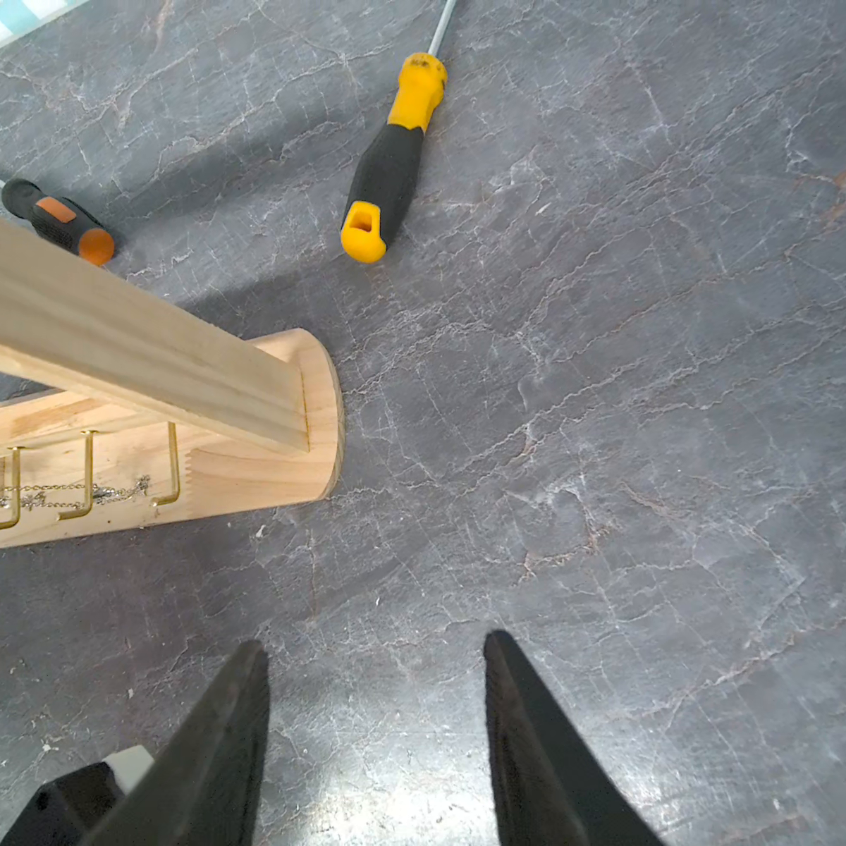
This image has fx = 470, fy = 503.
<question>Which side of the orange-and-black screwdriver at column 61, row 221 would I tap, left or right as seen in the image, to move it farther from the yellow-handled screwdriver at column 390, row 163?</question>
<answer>Right</answer>
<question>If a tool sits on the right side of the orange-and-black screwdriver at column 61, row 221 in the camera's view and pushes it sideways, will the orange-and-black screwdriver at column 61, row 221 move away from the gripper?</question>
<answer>Yes</answer>
